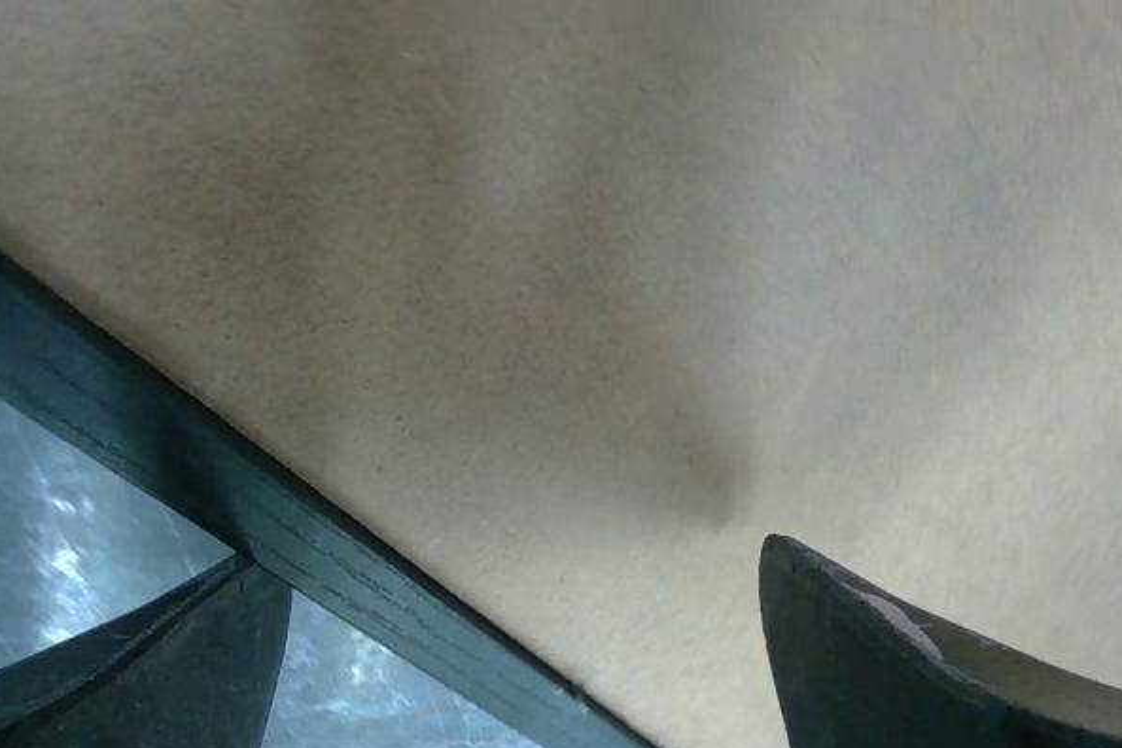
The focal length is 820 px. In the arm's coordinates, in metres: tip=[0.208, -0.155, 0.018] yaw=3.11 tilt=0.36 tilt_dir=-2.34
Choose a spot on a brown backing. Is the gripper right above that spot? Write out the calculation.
Brown backing: pixel (665, 247)
Where the gripper would land: (518, 548)
Gap right in the image ≈ 0.022 m
Gap up in the image ≈ 0.057 m
Image right, in the arm's axes = (cos(yaw), sin(yaw)) = (cos(3.11), sin(3.11)) = (-1.000, 0.032)
Image up, in the arm's axes = (-sin(yaw), cos(yaw)) = (-0.032, -1.000)
Move = gap right × image right + gap up × image up = 0.022 × (-1.000, 0.032) + 0.057 × (-0.032, -1.000) = (-0.024, -0.056) m
Goal = tip + move = (0.208, -0.155) + (-0.024, -0.056) = (0.184, -0.211) m
Length of the move = √((-0.024)² + (-0.056)²) = 0.061 m
Lined up (within 0.02 m)? 0.061 ≥ 0.02, so no
